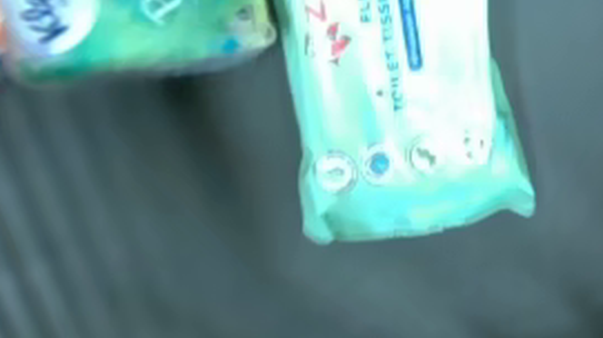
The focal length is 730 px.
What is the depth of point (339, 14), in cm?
22.0
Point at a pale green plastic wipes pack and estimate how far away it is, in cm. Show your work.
Pixel: (417, 167)
Endpoints: (285, 56), (485, 25)
Apparent size = sqrt((485 - 285)^2 + (56 - 25)^2) = 202 px
True size: about 6.4 cm
Depth = focal length * true size / apparent size = 730 * 6.4 / 202 = 23.1 cm
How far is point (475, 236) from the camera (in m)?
0.26
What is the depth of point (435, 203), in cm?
24.3
